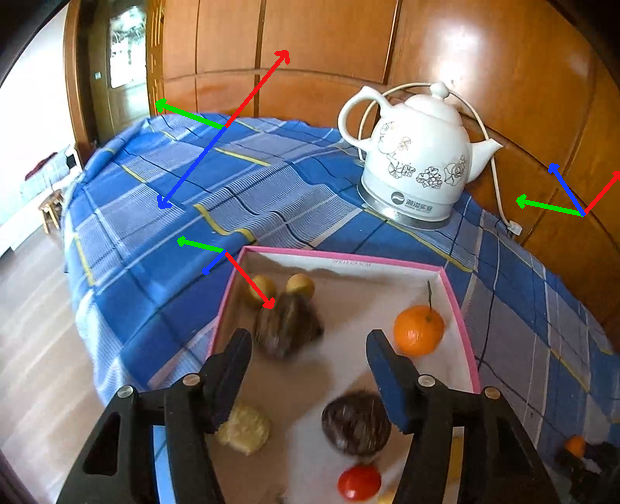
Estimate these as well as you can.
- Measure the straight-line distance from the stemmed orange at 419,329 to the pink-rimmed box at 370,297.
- Roughly 6.0cm
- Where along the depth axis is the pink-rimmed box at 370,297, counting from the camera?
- Roughly 20.8cm
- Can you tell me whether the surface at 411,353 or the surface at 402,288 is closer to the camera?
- The surface at 411,353
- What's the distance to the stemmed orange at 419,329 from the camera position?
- Roughly 15.7cm
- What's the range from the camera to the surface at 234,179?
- Roughly 33.3cm
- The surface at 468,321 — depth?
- Roughly 20.0cm
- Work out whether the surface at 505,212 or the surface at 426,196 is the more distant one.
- The surface at 505,212
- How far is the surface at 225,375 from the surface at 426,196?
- Roughly 28.6cm
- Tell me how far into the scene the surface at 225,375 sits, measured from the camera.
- Roughly 7.7cm
